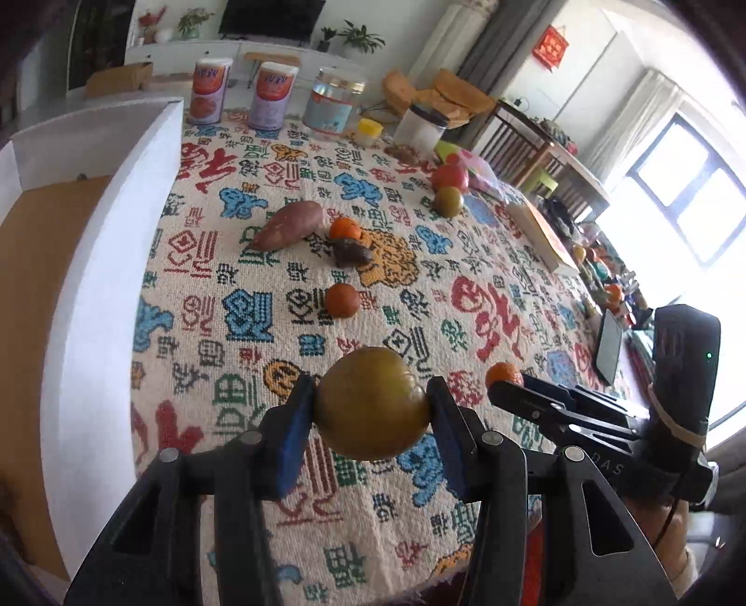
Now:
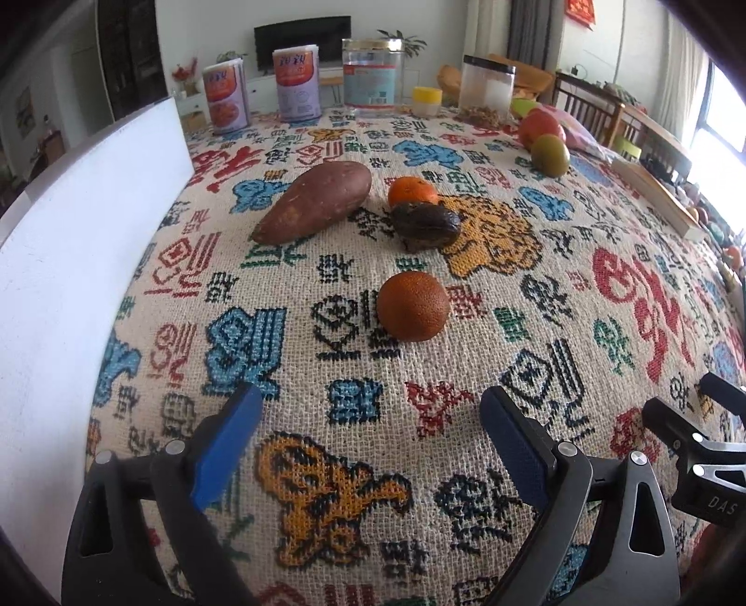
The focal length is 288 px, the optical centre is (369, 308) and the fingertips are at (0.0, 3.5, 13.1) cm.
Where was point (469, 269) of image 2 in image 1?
[371, 282]
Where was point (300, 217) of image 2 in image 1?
[281, 239]
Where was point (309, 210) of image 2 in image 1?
[287, 234]
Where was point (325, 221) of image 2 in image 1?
[293, 241]
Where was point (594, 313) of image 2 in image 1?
[444, 316]
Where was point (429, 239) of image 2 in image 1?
[351, 262]
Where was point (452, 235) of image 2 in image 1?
[365, 263]
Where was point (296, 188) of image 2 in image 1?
[280, 218]
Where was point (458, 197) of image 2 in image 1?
[372, 231]
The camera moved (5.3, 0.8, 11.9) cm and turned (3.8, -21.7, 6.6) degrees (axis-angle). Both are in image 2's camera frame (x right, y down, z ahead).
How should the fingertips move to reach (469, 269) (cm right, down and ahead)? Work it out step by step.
In image 1: (371, 282)
Lens distortion: small
Corrected for the turn = (371, 282) rotated by (-3.8, 21.7, -6.6) degrees = (483, 293)
Disparity in y = 293 - 269 = 24 px
Pixels from centre = 293 - 308 = -15 px
Depth = (focal length * move down - pixels from centre * move ahead) / disparity = (288 * 0.8 - (-15) * 11.9) / 24 = (230.4 - (-178.5)) / 24 = 408.9 / 24 = 17.0 cm
Right of the camera ≈ 6.2 cm
Down from the camera ≈ -2.5 cm
Offset = (right, down, depth) - fingertips = (6.2, -2.5, 17.0) - (0.0, 3.5, 13.1) = (6.2, -6.0, 3.9) cm
Between the fingers? no
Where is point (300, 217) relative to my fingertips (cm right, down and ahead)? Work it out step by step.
In image 1: (281, 239)
Lens distortion: small
Corrected for the turn = (281, 239) rotated by (-3.8, 21.7, -6.6) degrees = (387, 265)
Disparity in x = 387 - 300 = 87 px
Pixels from centre = 387 - 369 = 18 px
Depth = (focal length * move right - pixels from centre * move ahead) / disparity = (288 * 5.3 - 18 * 11.9) / 87 = (1526.4 - 214.2) / 87 = 1312.2 / 87 = 15.1 cm
Right of the camera ≈ -3.9 cm
Down from the camera ≈ -5.1 cm
Offset = (right, down, depth) - fingertips = (-3.9, -5.1, 15.1) - (0.0, 3.5, 13.1) = (-3.9, -8.6, 2.0) cm
Between the fingers? no
